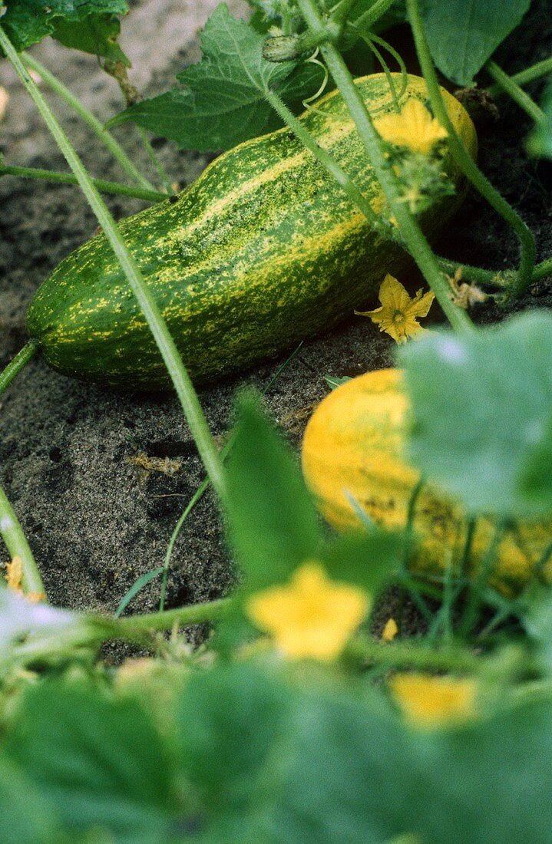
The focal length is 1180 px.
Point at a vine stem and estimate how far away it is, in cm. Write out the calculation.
Pixel: (87, 120)
Endpoints: (24, 52), (153, 189)
Span in the image = sqrt((153 - 24)**2 + (189 - 52)**2) = 188 px
Real span ~ 12.5 cm
Depth = focal length * real span / span in the image = 1180 * 12.5 / 188 = 78.5 cm
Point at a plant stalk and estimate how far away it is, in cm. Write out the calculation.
Pixel: (324, 159)
Endpoints: (266, 90), (390, 233)
Span in the image = sqrt((390 - 266)**2 + (233 - 90)**2) = 189 px
Real span ~ 9.3 cm
Depth = focal length * real span / span in the image = 1180 * 9.3 / 189 = 58.1 cm
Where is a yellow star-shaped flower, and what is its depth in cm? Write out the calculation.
Pixel: (309, 614)
Endpoints: (248, 614), (367, 611)
Span in the image = sqrt((367 - 248)**2 + (614 - 611)**2) = 119 px
Real span ~ 3.8 cm
Depth = focal length * real span / span in the image = 1180 * 3.8 / 119 = 37.7 cm
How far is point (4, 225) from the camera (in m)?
0.844
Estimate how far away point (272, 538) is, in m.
0.383
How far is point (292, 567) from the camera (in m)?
0.386
